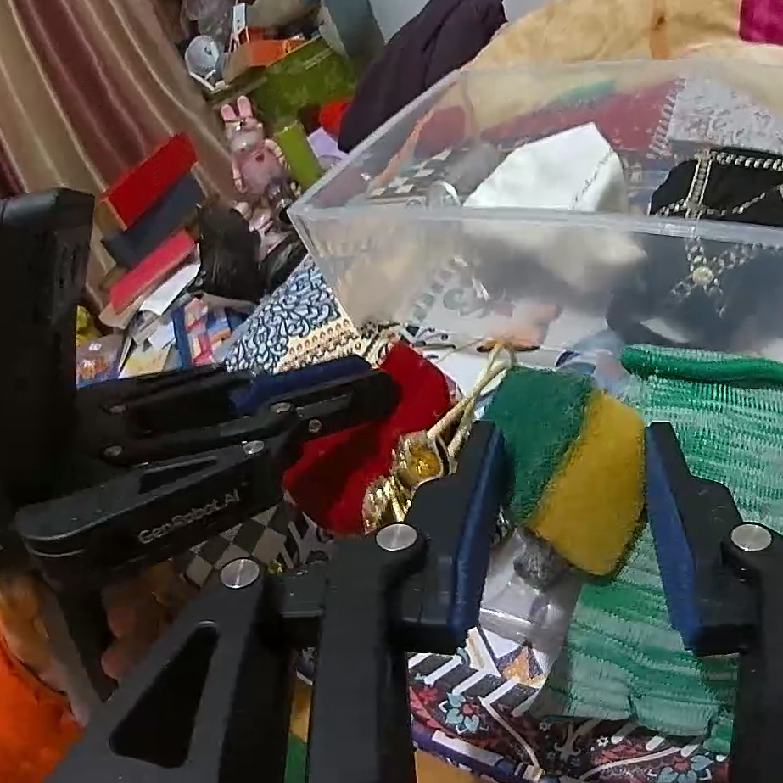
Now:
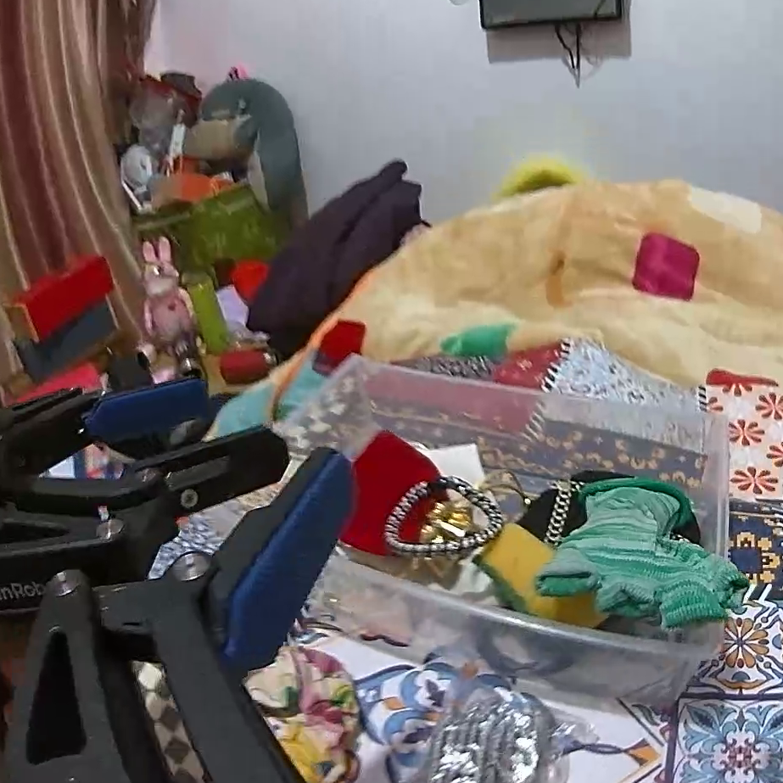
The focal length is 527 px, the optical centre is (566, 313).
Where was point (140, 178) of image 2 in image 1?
[208, 63]
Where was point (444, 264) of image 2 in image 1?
[540, 42]
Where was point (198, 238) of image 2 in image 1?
[278, 97]
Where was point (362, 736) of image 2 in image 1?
hidden
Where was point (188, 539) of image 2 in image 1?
[280, 303]
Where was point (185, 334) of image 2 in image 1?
[277, 181]
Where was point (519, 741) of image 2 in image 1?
hidden
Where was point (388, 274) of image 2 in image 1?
[483, 63]
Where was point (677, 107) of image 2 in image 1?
out of view
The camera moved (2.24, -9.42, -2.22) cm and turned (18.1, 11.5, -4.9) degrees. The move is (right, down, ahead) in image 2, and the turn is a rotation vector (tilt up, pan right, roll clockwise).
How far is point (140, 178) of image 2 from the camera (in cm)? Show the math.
In image 1: (208, 63)
Lens distortion: too large to triangulate
Estimated depth ~ 138.8 cm
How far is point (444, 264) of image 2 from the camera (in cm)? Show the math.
In image 1: (540, 42)
Lens distortion: too large to triangulate
Estimated depth ~ 78.1 cm
